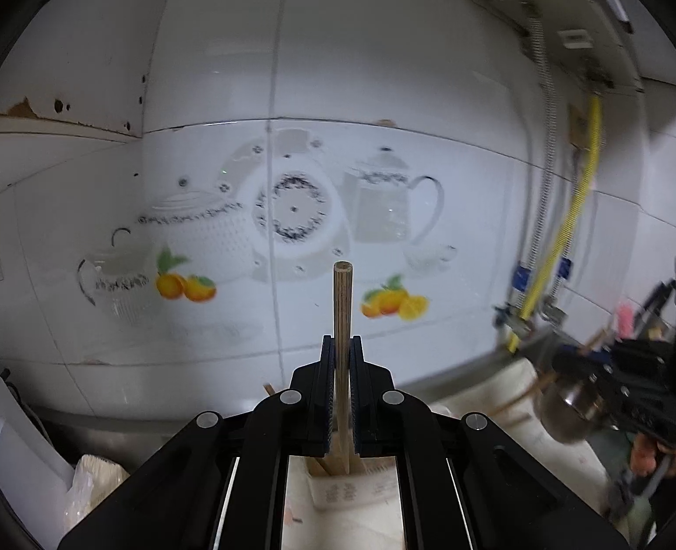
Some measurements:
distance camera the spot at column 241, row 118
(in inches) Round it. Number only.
8
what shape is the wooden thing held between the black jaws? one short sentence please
it's long, thin and straight, like a stick.
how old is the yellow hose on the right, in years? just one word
unknown
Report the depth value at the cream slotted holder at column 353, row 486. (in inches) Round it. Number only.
9
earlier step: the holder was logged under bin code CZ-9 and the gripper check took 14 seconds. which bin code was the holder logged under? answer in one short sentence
the holder was logged under bin code CZ-9.
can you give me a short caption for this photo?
gripper holding a wooden stick in a tiled kitchen
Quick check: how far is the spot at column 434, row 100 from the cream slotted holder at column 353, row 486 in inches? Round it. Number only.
18
